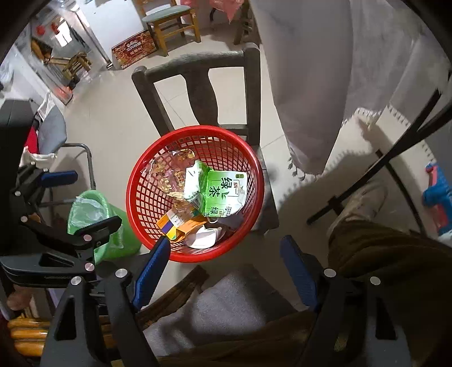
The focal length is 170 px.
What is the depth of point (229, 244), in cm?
21.2
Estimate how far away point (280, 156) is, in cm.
74.3
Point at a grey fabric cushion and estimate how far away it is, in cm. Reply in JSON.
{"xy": [226, 304], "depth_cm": 18.1}
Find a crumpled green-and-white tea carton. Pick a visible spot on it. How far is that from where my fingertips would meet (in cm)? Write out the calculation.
Where the fingertips would meet: at (228, 240), depth ≈ 12.9 cm
Crumpled green-and-white tea carton: at (223, 189), depth ≈ 29.0 cm
Ahead = object depth − fingertip depth = 29.0 − 12.9 = 16.1 cm
Right of the fingertips ≈ -0.8 cm
Down from the fingertips ≈ -4.2 cm
Straight-line distance = √(ahead² + right² + down²) = √(16.1² + (-0.8)² + (-4.2)²) = 16.7 cm
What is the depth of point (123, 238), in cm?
49.2
